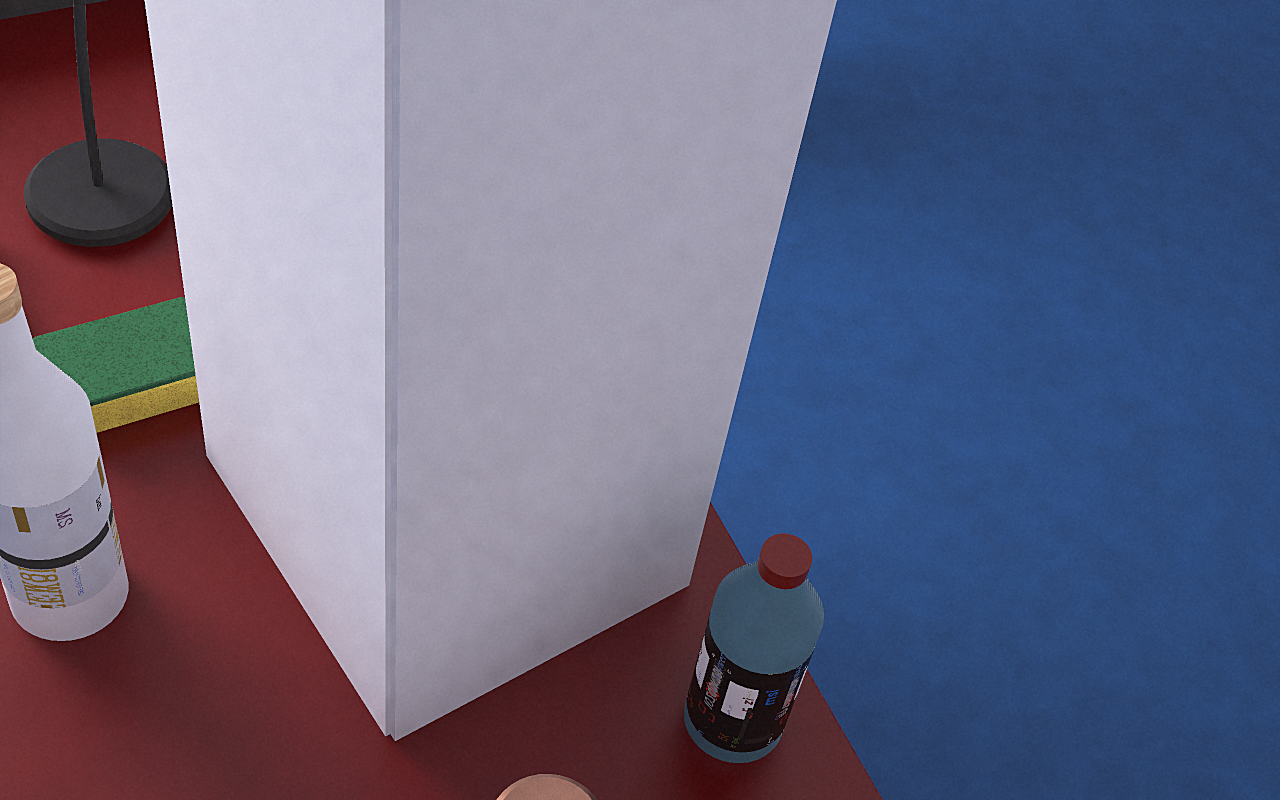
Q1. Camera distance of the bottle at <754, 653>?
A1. Around 100.1 cm.

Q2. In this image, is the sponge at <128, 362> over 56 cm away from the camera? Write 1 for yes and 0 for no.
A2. 1

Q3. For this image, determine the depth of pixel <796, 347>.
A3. Around 251.9 cm.

